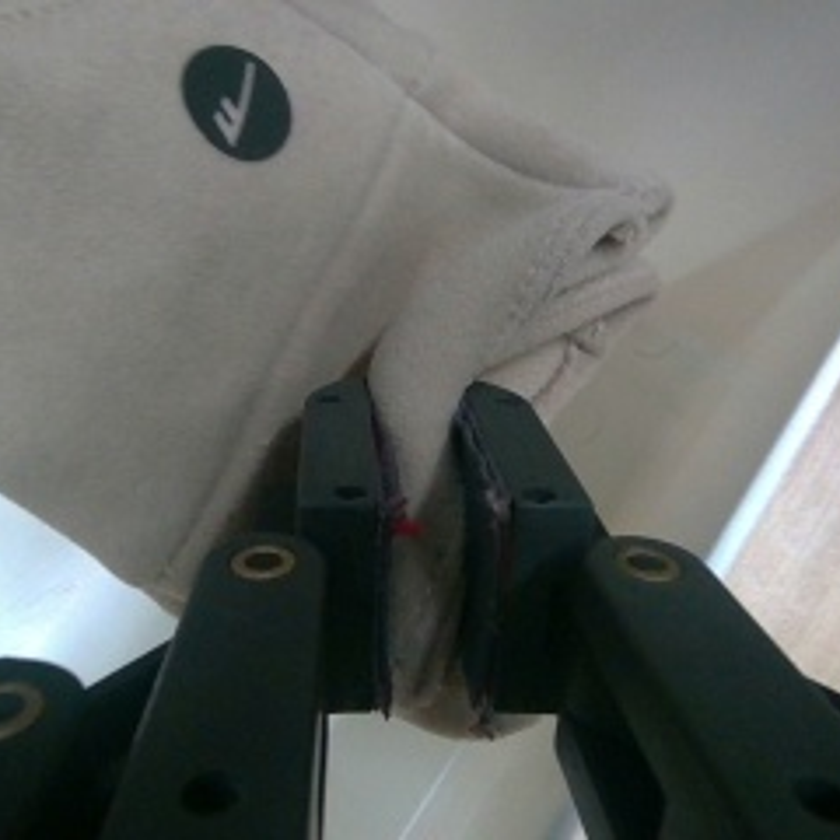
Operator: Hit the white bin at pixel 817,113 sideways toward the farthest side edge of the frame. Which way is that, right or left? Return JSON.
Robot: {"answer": "left"}
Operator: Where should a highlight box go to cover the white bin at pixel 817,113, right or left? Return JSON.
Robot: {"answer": "right"}
